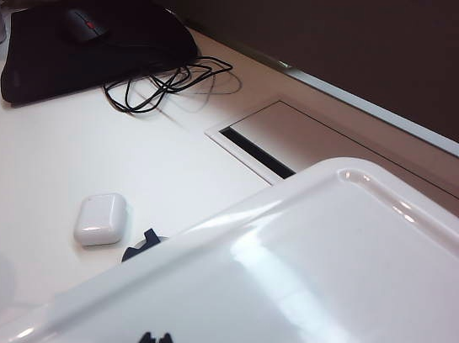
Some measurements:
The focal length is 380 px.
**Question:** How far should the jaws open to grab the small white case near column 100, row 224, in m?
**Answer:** The physical width of the small white case near column 100, row 224 comes out to 0.043 m.

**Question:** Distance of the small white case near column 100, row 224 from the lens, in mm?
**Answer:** The small white case near column 100, row 224 appears at a camera distance of 340 mm.

